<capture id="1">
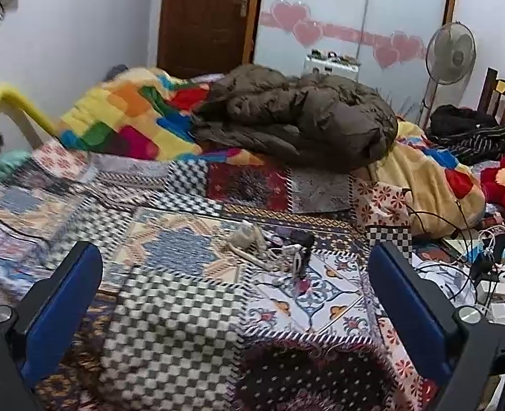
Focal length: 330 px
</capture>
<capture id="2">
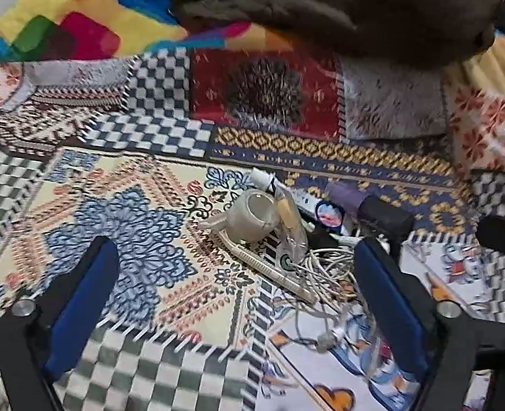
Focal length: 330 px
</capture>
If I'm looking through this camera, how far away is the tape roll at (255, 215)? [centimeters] That's 25.0 cm.
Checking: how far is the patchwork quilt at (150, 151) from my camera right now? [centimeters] I'd estimate 32.6 cm.
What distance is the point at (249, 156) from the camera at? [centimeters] The point at (249, 156) sits about 33.1 cm away.
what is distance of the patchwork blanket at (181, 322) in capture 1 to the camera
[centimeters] Somewhere near 45.9 cm.
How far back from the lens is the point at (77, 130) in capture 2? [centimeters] Roughly 34.6 cm.
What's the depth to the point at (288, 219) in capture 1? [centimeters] 70.6 cm.
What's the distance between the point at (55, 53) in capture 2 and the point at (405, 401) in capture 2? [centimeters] Around 67.5 cm.
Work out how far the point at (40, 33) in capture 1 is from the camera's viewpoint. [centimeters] It's about 124.2 cm away.
